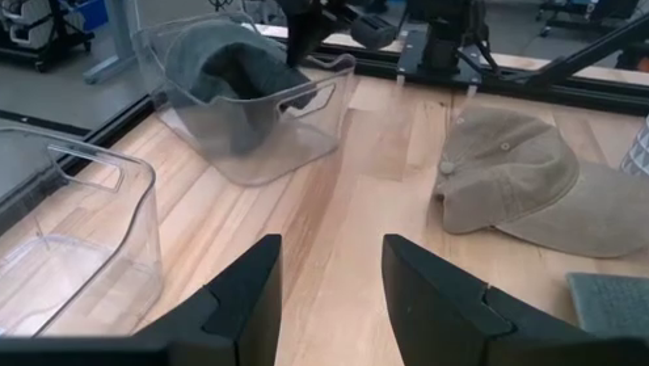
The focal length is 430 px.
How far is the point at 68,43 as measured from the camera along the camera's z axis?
279.8cm

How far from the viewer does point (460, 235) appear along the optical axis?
41.1 centimetres

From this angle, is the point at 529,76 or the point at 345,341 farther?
the point at 529,76

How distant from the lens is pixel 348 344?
31.1cm

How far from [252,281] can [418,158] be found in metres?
0.46

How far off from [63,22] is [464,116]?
10.139 ft

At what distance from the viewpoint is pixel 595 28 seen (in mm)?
3642

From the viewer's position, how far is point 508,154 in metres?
0.46

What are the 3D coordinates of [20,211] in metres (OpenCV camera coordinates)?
(-0.289, 0.027, 0.382)

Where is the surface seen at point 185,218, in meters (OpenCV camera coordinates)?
(-0.135, 0.034, 0.403)

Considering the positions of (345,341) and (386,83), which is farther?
(386,83)

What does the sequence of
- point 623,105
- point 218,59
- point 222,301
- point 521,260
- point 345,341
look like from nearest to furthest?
point 222,301
point 345,341
point 521,260
point 218,59
point 623,105

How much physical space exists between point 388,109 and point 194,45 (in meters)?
0.28

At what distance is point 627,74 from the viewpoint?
2.405 feet

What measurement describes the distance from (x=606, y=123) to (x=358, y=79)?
1.152ft

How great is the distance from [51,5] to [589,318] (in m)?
3.23

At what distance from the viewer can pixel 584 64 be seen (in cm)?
63.0

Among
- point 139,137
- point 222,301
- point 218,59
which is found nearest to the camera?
point 222,301

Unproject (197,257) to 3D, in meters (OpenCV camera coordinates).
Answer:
(-0.112, 0.065, 0.365)

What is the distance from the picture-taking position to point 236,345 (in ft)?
0.19

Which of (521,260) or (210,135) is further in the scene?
(210,135)

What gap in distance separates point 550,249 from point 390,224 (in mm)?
146

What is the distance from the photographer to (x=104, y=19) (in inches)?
122.48
